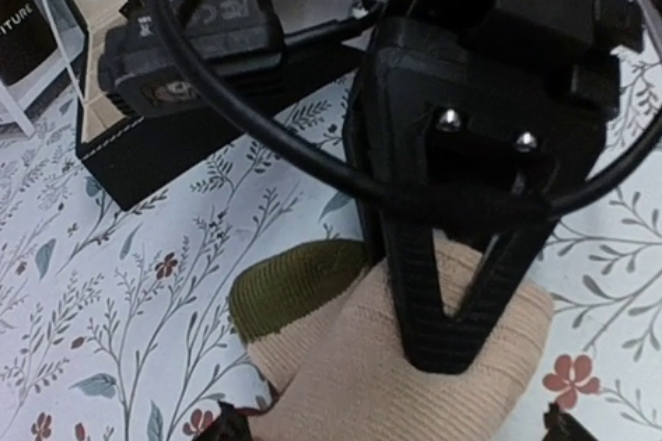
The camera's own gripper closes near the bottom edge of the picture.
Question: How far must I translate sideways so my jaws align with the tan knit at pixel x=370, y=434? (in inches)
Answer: 0.2 to the left

